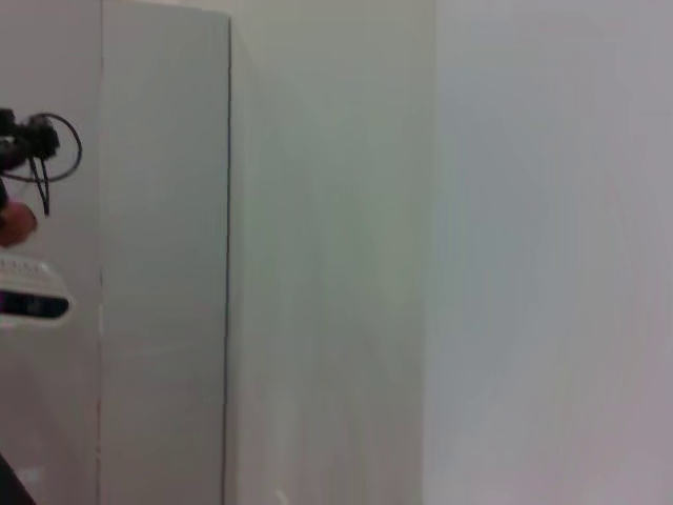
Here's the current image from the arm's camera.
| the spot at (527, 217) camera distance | 0.618 meters. |
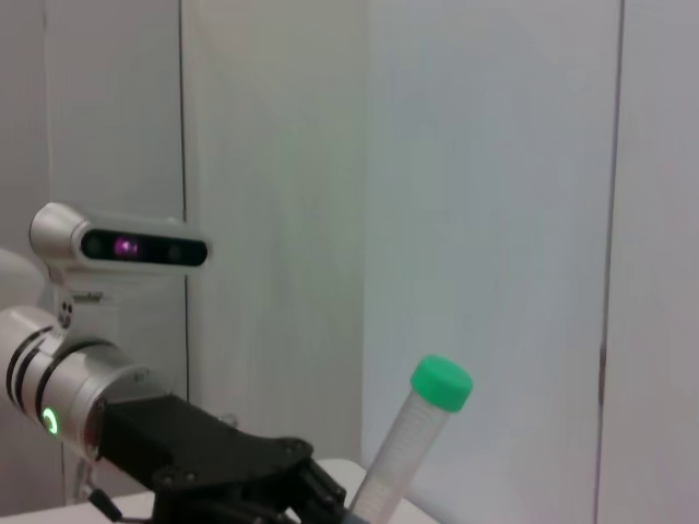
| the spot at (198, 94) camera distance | 1.810 meters. |
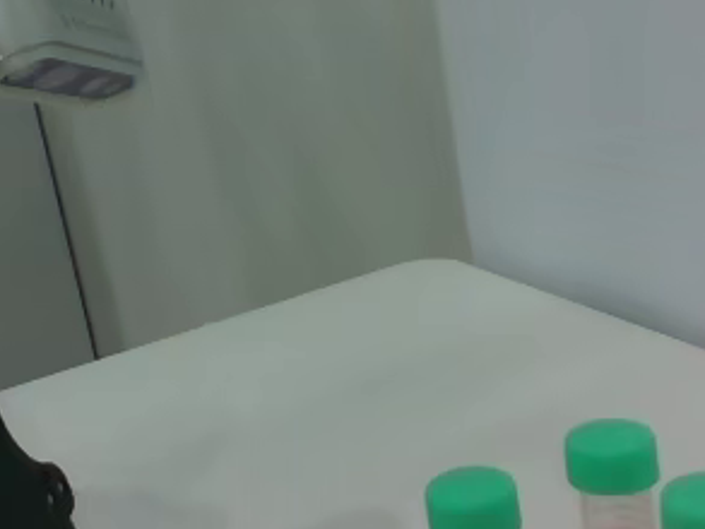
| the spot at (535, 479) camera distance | 0.656 meters. |
